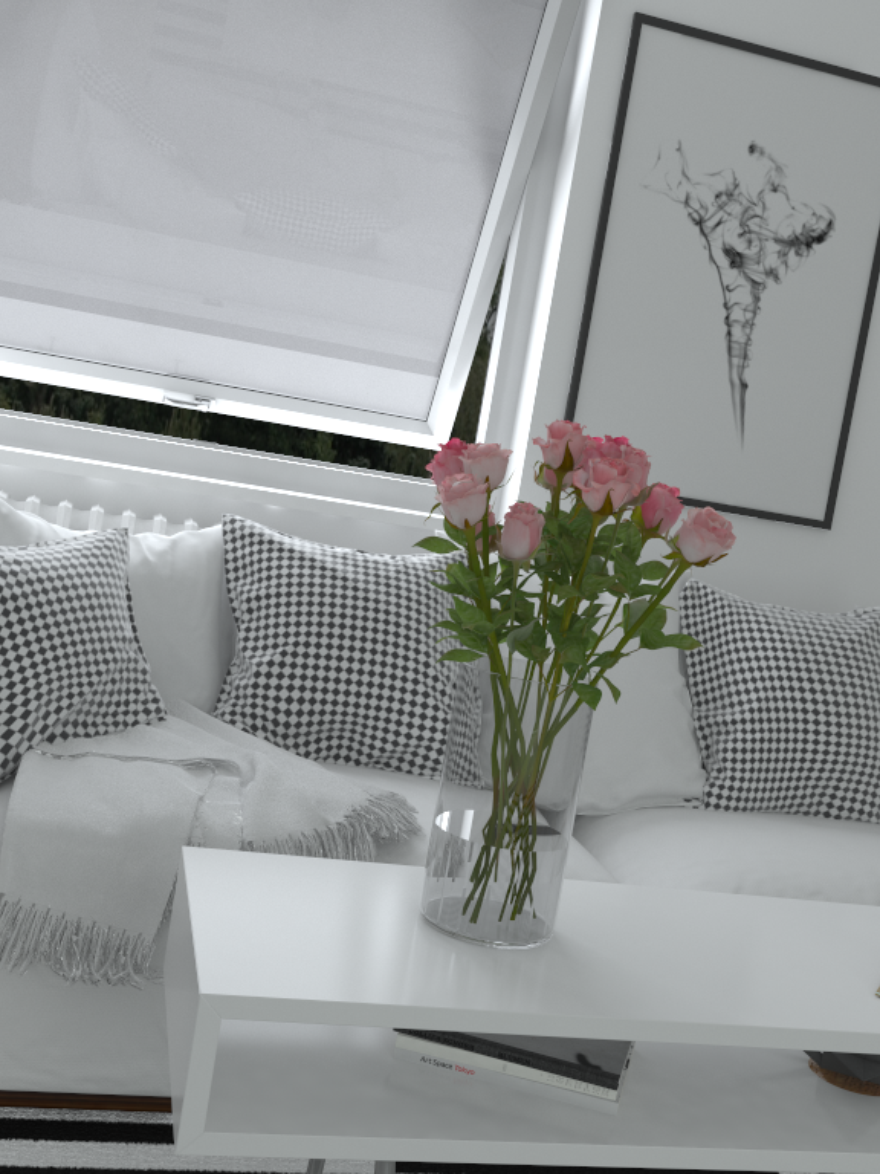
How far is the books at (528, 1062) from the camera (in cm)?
159.0
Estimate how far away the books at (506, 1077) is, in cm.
158.9
